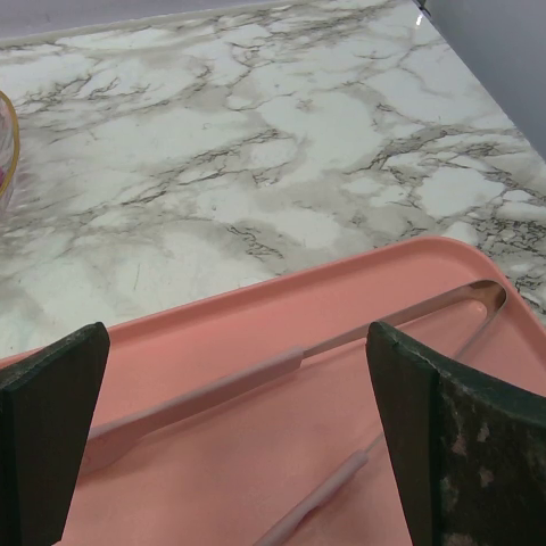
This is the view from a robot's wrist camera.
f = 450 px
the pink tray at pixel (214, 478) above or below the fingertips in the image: below
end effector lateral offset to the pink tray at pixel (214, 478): left 0.01 m
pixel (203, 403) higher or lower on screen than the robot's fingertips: lower
